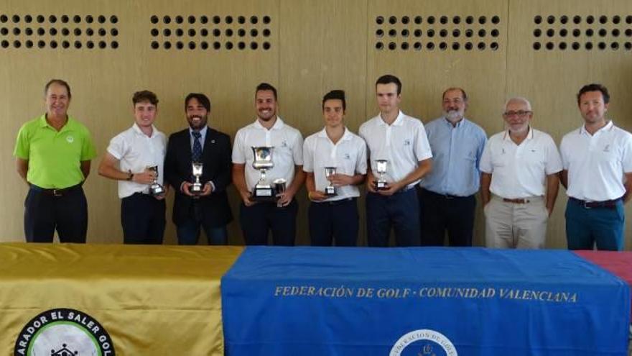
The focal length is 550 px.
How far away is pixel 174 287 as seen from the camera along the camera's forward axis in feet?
7.38

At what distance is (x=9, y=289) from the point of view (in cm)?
226

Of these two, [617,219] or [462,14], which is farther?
[462,14]

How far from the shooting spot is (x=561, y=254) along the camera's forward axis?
271cm

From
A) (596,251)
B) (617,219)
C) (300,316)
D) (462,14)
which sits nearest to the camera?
(300,316)

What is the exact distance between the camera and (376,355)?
2.23m

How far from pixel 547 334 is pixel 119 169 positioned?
3.07 meters

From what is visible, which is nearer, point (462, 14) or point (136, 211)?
point (136, 211)

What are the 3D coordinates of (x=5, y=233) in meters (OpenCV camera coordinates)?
(-2.86, 0.51, 5.07)

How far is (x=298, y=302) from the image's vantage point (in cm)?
223

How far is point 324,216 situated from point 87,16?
2840 mm

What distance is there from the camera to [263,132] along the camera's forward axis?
4.12 m

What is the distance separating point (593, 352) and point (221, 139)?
9.43ft

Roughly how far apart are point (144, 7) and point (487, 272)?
12.6ft

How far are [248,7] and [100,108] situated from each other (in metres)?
1.58

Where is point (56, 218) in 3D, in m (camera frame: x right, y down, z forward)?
(-1.87, 0.29, 3.96)

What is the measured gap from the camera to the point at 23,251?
272cm

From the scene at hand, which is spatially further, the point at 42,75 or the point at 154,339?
the point at 42,75

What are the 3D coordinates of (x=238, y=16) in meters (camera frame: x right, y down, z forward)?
(-0.68, -1.41, 4.81)

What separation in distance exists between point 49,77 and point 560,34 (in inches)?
176

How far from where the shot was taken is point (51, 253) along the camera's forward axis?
2660 mm

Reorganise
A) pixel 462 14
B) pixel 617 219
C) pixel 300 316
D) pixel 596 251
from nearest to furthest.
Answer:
1. pixel 300 316
2. pixel 596 251
3. pixel 617 219
4. pixel 462 14

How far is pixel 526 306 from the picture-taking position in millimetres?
2191
